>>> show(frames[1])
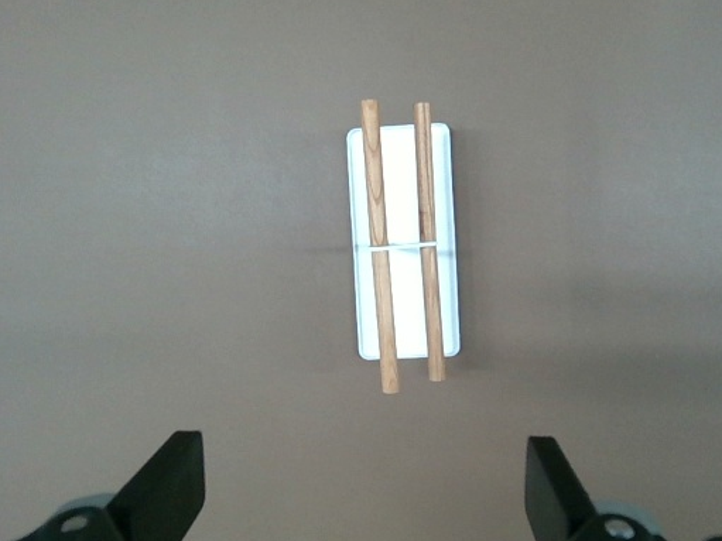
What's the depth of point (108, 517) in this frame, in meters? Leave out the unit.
0.111
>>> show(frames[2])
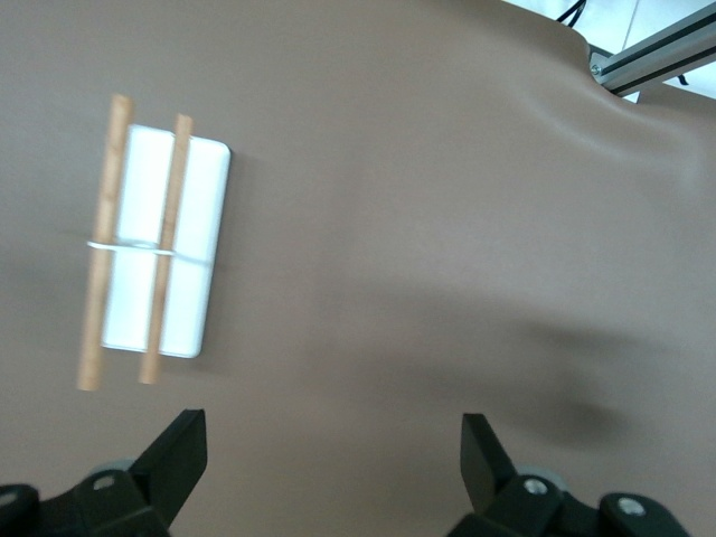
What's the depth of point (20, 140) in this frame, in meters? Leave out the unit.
0.445
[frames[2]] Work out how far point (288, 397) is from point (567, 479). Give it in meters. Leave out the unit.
0.403
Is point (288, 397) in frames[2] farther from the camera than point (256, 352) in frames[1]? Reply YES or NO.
NO
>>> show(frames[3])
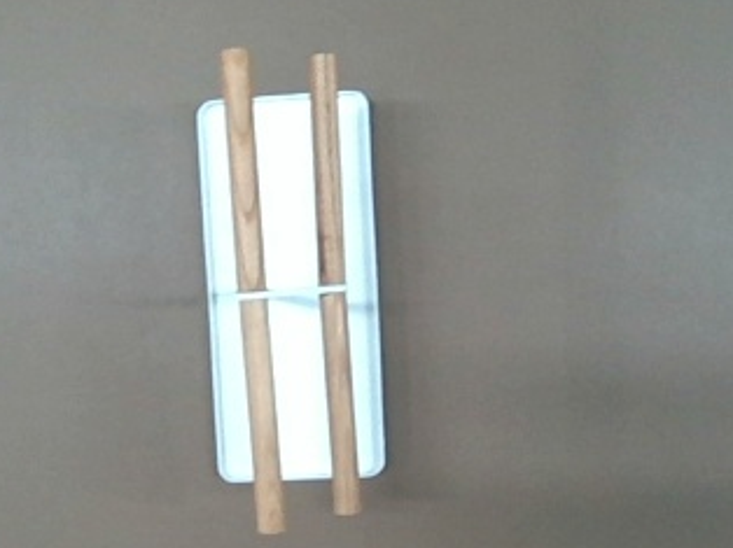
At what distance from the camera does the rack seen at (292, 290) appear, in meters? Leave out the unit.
0.487
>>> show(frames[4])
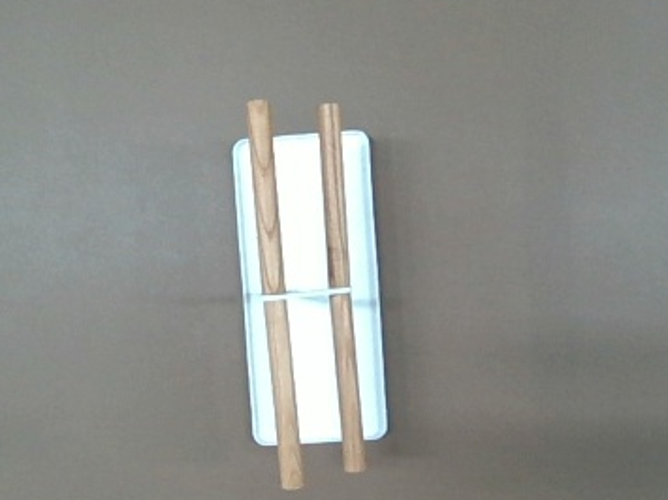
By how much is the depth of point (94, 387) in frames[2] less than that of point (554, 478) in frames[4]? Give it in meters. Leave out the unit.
0.209
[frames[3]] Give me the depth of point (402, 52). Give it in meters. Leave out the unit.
0.581
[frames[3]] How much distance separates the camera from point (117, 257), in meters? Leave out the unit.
0.571
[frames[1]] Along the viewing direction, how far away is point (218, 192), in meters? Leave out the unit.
0.594
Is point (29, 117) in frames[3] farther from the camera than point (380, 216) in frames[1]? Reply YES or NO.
YES
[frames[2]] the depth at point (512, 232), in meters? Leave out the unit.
0.548
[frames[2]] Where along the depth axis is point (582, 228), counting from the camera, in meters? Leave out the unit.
0.564
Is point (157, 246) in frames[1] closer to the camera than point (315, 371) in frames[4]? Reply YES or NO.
NO
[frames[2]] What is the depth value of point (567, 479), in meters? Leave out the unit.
0.592
